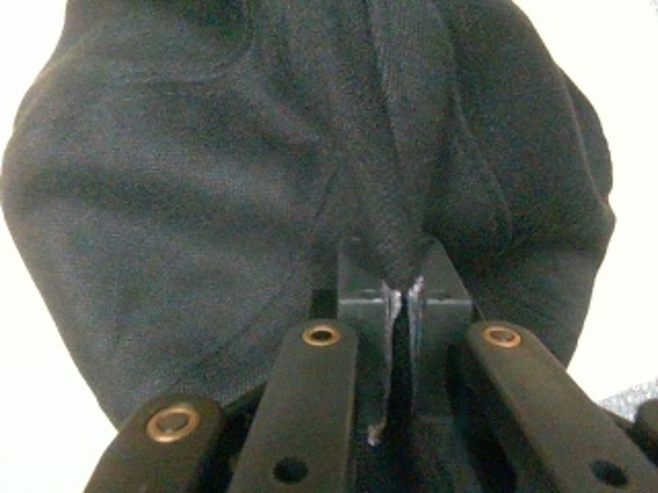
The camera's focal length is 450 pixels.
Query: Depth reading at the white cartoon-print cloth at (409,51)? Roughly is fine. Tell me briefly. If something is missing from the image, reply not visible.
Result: not visible
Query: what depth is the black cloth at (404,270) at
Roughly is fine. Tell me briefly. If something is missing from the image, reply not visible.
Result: About 10 cm from the camera.
